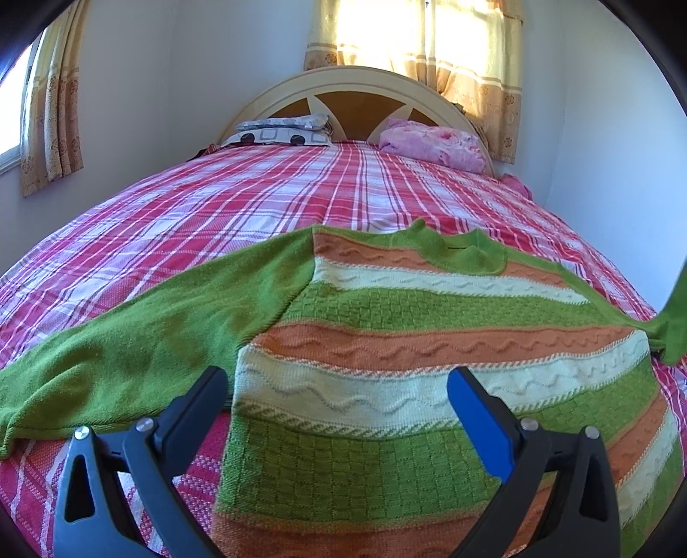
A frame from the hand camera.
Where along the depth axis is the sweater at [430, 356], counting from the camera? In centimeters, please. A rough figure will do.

15

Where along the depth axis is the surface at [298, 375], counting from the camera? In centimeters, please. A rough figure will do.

13

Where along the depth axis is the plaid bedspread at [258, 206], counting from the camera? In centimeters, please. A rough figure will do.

36

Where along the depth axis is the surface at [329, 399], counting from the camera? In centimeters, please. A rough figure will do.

13

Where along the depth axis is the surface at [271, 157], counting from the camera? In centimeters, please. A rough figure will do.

80

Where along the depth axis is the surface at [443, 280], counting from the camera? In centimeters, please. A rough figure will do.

23

